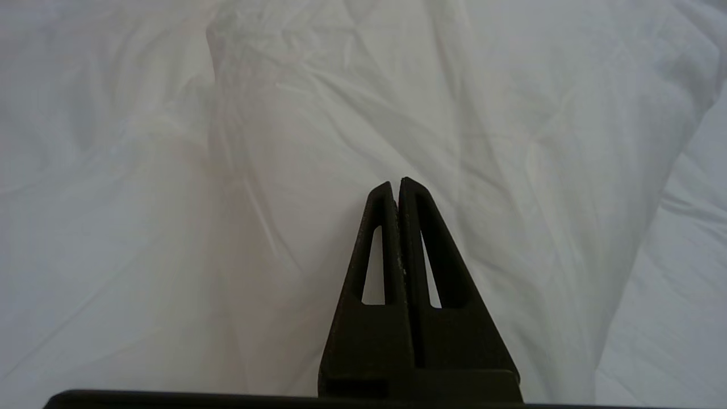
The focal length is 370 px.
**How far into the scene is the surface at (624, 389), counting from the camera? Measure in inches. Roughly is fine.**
9 inches or so.

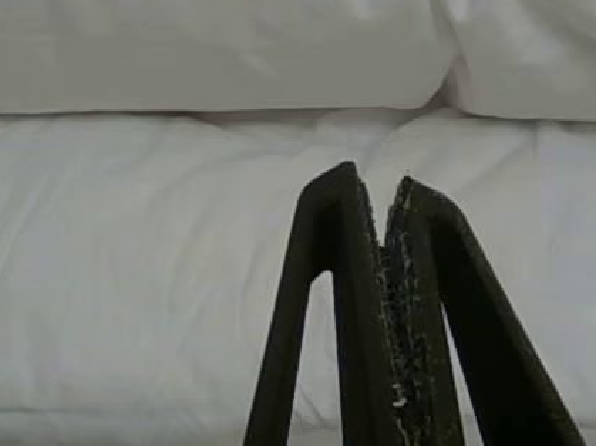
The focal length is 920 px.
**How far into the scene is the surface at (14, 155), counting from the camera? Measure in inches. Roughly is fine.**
17 inches or so.

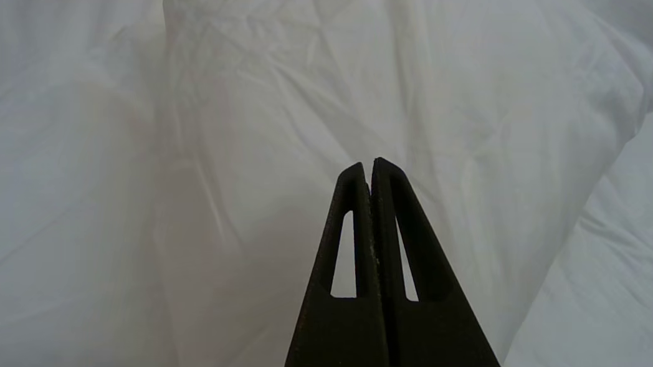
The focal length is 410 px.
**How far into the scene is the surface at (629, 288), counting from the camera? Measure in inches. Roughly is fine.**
13 inches or so.

